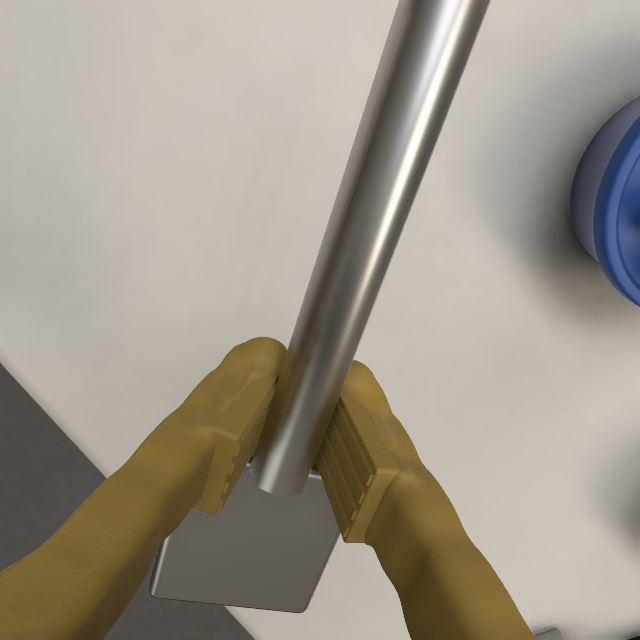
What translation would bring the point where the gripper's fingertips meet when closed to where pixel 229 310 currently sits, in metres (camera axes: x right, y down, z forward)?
(-0.045, -0.026, 0.133)

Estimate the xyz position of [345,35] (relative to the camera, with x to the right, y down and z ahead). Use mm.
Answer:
(12, -129, 215)

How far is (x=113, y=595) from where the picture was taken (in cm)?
6.6

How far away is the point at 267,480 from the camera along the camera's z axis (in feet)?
0.39

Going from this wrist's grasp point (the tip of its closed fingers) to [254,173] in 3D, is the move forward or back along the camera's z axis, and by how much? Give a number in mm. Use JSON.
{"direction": "forward", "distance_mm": 104}

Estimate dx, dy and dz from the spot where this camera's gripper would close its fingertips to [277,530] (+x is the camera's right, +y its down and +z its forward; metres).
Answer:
(-0.006, 0.041, 0.005)

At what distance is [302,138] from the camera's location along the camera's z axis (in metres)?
0.23

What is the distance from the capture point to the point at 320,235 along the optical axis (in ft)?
0.82

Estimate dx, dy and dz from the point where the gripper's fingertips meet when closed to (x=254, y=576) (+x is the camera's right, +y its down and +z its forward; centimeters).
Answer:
(-1.4, 5.9, 1.2)

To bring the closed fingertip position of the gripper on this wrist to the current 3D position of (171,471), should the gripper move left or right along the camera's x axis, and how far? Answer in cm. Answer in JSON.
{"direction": "left", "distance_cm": 1.9}

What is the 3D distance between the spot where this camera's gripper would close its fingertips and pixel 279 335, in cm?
14.1

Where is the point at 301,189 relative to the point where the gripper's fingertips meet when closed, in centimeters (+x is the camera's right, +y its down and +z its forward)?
(-0.3, -8.7, 10.7)

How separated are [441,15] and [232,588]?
0.16 m

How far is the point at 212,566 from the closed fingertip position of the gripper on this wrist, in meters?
0.06

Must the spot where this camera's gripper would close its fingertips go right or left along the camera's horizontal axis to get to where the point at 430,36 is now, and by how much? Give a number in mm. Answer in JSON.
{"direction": "right", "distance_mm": 25}

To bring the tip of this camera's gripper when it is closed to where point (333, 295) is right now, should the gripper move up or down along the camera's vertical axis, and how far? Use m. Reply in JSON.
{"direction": "up", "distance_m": 0.025}

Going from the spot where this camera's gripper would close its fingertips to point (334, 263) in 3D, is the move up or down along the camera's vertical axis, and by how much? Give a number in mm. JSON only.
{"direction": "up", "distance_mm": 32}

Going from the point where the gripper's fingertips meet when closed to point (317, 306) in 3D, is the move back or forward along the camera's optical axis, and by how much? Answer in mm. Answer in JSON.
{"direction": "back", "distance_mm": 33}
